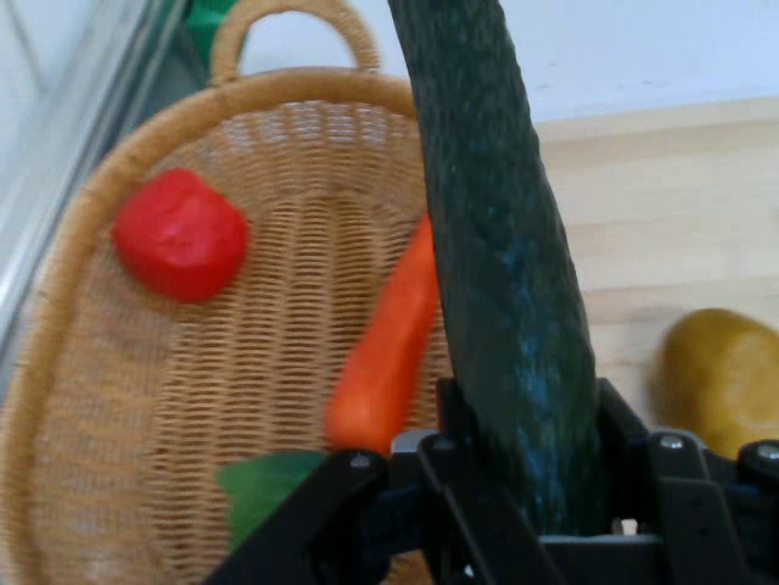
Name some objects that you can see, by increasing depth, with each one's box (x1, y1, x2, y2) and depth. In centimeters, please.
- yellow potato: [652, 308, 779, 457]; 34.1 cm
- green vegetable: [217, 451, 326, 550]; 37.2 cm
- orange carrot: [325, 216, 438, 453]; 37.2 cm
- red tomato: [112, 168, 248, 302]; 42.8 cm
- wicker basket: [0, 0, 425, 584]; 43.5 cm

